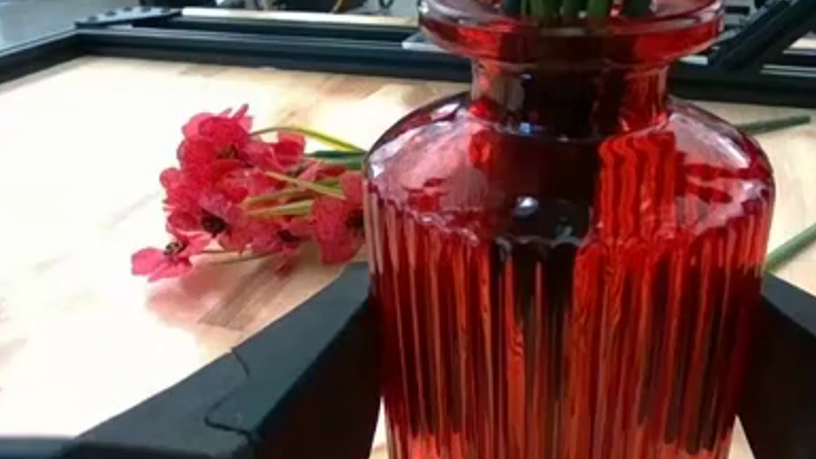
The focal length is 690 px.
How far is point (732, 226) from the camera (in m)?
0.078
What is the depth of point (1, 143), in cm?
38.9
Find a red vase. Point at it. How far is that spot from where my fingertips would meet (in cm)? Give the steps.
Where the fingertips would meet: pixel (556, 294), depth: about 11.0 cm
Red vase: pixel (574, 196), depth: about 7.6 cm
Forward = object depth - fingertip depth = 7.6 - 11.0 = -3.4 cm
Right of the fingertips: about -0.1 cm
Down from the fingertips: about -1.7 cm
Distance = sqrt(forward^2 + right^2 + down^2) = sqrt((-3.4)^2 + (-0.1)^2 + (-1.7)^2) = 3.8 cm
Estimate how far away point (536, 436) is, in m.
0.081
